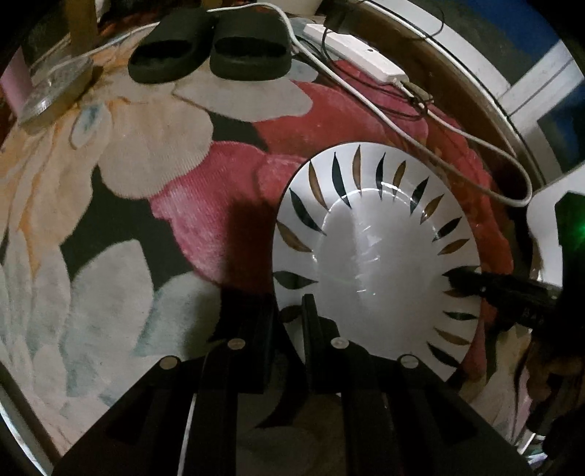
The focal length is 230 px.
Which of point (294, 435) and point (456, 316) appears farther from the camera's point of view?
point (456, 316)

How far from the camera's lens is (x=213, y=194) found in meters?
0.149

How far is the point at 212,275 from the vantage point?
134mm

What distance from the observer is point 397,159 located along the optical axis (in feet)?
0.554

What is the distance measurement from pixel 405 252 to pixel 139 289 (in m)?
0.200

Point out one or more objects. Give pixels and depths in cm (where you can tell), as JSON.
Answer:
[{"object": "flowered carpet", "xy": [145, 205], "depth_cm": 13.4}, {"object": "grey cable", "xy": [480, 141]}, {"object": "glass dish", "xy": [54, 91]}, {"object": "white power strip", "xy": [355, 51]}, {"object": "white plate", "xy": [381, 256], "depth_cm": 16.4}]

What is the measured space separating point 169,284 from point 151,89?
0.210 metres

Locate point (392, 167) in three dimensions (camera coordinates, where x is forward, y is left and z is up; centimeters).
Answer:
(17.1, -8.7, 6.5)

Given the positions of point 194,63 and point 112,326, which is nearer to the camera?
point 112,326

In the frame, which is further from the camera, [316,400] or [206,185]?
[206,185]

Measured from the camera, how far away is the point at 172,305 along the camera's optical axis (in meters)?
0.122

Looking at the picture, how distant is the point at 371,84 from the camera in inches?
10.14

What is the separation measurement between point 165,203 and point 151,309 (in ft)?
0.239

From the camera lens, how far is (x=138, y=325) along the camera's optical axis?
11.1 centimetres

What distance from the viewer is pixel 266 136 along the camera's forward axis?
176mm

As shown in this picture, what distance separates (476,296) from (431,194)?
0.104 meters

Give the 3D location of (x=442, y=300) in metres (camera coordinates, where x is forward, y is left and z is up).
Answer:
(0.162, -0.133, -0.050)

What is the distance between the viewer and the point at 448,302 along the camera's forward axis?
16.0 centimetres
